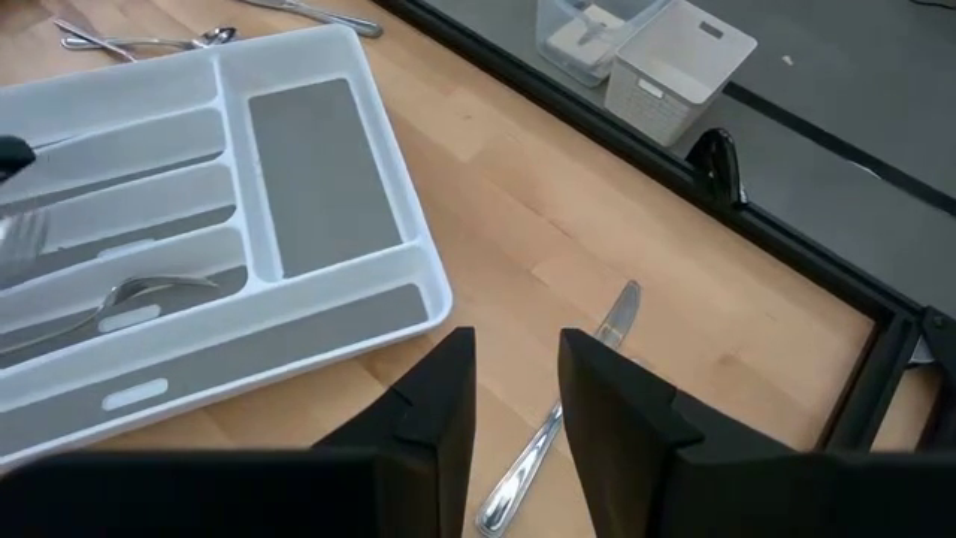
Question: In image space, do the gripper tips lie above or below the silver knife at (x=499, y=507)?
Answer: Above.

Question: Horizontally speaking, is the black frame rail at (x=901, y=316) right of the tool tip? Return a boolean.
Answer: True

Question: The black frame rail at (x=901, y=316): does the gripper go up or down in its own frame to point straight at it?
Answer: Down.

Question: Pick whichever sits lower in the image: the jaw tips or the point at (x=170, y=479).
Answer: The point at (x=170, y=479).

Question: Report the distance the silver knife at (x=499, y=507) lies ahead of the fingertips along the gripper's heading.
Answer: Approx. 14.6 centimeters.

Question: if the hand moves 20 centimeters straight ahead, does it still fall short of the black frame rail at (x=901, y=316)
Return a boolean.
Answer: True

